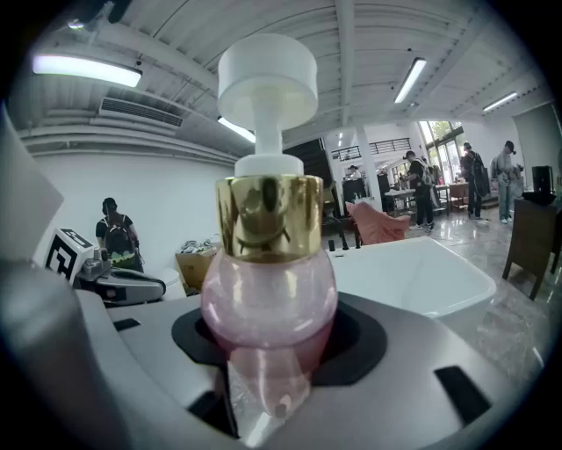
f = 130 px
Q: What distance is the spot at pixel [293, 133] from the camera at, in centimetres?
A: The spot at pixel [293, 133] sits 326.7cm from the camera.
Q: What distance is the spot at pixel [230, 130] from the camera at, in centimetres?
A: The spot at pixel [230, 130] sits 251.1cm from the camera.
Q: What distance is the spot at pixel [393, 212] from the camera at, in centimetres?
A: The spot at pixel [393, 212] sits 290.3cm from the camera.
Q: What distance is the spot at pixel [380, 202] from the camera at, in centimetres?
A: The spot at pixel [380, 202] sits 287.3cm from the camera.
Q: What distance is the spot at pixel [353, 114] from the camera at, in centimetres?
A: The spot at pixel [353, 114] sits 255.2cm from the camera.
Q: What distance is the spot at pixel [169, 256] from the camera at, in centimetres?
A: The spot at pixel [169, 256] sits 192.5cm from the camera.
